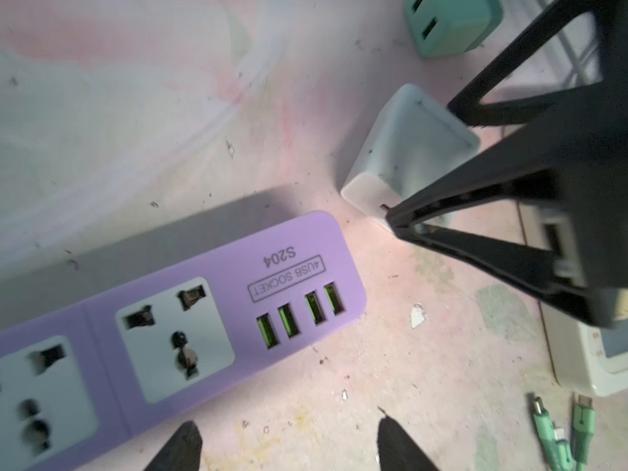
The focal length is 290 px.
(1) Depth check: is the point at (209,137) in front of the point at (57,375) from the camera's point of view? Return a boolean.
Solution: False
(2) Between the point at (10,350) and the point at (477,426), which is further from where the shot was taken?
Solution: The point at (477,426)
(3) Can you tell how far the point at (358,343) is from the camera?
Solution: ~6.0 inches
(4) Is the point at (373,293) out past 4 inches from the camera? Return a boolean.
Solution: True
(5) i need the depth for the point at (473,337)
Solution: ~7.0 inches
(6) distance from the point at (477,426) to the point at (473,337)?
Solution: ~1.8 inches
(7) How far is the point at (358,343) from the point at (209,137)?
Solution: ~5.0 inches
